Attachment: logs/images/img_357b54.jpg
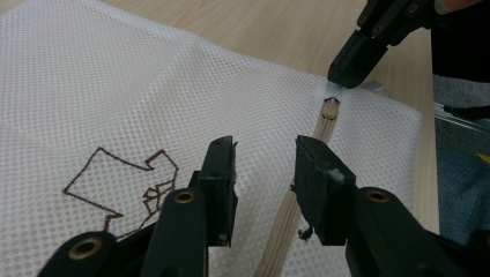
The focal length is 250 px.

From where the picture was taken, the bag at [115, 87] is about 202 millimetres away.
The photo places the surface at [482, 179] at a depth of 230 millimetres.
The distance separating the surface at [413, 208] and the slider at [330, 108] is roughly 91 millimetres.
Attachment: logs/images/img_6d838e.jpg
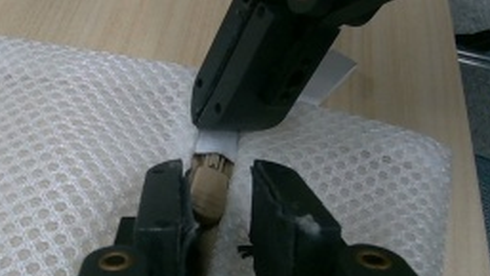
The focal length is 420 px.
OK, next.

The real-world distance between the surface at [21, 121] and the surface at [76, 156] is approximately 21 millimetres.
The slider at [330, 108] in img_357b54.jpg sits 201 millimetres from the camera.
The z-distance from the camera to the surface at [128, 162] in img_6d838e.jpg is 114 millimetres.
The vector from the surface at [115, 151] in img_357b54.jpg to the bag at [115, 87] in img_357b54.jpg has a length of 63 millimetres.
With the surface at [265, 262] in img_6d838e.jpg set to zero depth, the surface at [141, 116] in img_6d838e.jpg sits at 42 millimetres.
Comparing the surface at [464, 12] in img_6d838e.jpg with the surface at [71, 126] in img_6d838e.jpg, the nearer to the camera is the surface at [71, 126] in img_6d838e.jpg.
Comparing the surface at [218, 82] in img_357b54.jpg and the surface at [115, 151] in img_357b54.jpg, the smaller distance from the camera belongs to the surface at [115, 151] in img_357b54.jpg.
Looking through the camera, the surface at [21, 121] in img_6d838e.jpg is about 114 millimetres away.
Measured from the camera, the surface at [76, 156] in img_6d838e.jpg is 111 millimetres away.
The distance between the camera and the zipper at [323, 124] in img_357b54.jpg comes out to 191 millimetres.
